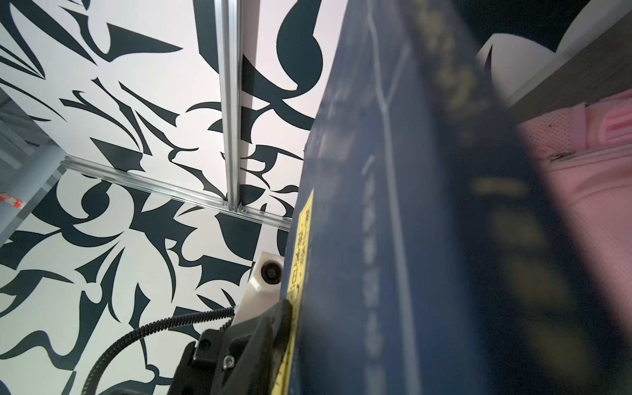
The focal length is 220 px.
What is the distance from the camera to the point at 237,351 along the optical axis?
136mm

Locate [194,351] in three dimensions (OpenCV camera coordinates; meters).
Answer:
(-0.074, 0.096, 0.151)

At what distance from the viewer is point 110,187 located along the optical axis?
73.1 cm

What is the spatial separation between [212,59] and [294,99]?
14.9cm

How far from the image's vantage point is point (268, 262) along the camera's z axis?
20.7 cm

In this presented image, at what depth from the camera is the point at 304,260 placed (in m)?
0.113

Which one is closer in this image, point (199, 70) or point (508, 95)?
point (508, 95)

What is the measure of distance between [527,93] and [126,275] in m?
0.938

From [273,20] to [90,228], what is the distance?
762 mm

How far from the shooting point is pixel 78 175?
722 mm

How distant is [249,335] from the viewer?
129mm

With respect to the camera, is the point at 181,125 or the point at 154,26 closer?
the point at 154,26

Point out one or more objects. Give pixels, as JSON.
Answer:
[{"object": "cover", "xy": [393, 205]}]

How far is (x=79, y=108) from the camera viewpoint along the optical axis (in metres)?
0.520

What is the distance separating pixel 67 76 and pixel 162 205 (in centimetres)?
38.9

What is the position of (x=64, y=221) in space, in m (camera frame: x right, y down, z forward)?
(-0.707, 0.060, 0.657)

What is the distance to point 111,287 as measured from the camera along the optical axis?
24.28 inches

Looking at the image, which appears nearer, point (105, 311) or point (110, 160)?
point (105, 311)
